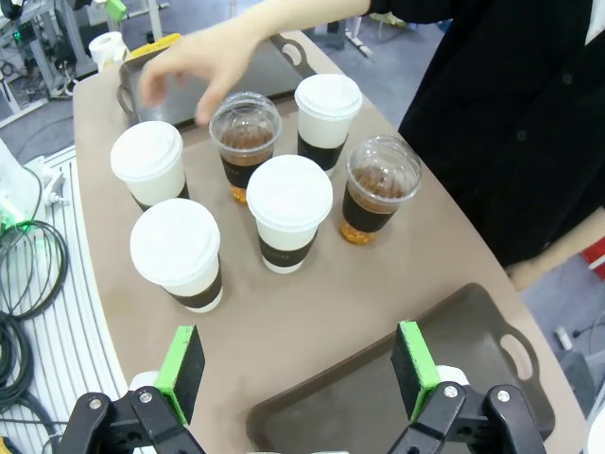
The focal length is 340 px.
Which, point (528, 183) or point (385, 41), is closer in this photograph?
point (528, 183)

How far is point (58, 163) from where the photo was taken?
70.9 centimetres

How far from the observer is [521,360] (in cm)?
43.5

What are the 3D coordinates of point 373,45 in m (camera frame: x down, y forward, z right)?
(-1.511, 2.406, 0.560)

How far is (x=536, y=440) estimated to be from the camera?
0.206 ft

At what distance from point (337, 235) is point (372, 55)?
7.624 ft

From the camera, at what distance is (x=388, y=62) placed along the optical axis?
2.299 meters

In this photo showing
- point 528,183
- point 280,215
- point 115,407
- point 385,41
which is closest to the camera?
point 115,407

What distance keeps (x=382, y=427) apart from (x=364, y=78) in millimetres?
2236

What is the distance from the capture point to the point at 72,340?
52.0 centimetres

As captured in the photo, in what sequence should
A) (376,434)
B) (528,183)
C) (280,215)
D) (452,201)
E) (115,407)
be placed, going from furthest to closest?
(452,201)
(528,183)
(376,434)
(280,215)
(115,407)

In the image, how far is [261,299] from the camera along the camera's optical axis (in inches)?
18.00

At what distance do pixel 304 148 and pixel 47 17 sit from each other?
7.189ft

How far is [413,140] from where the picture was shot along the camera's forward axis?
659 mm

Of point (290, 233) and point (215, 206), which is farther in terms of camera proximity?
point (215, 206)

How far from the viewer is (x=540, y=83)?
0.365 m

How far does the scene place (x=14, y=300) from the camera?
531 mm

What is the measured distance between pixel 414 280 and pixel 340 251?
12.0 centimetres

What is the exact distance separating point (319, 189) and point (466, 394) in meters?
0.280

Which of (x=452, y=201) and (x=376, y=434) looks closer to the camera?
(x=376, y=434)

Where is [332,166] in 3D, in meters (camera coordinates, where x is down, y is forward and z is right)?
(-0.110, 0.540, 0.046)

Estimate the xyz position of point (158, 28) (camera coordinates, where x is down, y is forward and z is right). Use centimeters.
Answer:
(-133.3, 178.8, -93.6)

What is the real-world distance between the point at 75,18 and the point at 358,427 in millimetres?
2445
